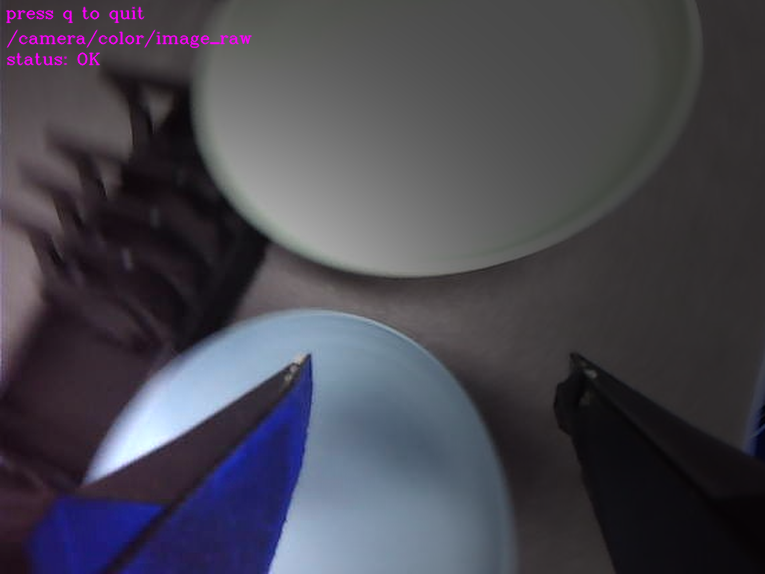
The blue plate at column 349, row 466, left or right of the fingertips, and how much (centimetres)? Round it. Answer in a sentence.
To line the gripper up with the blue plate at column 349, row 466, it needs to move 4 cm to the left.
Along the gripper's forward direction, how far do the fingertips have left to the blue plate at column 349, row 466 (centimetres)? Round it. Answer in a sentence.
Depth-wise, along the approach, the blue plate at column 349, row 466 lies in front of the fingers by 13 cm.
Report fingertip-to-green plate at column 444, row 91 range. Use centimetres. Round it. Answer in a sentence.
The green plate at column 444, row 91 sits 22 cm from the gripper's fingertips.
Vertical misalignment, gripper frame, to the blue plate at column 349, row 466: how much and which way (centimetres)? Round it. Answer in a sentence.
In the gripper's own frame, the blue plate at column 349, row 466's up/down displacement from the approach line is 13 cm down.
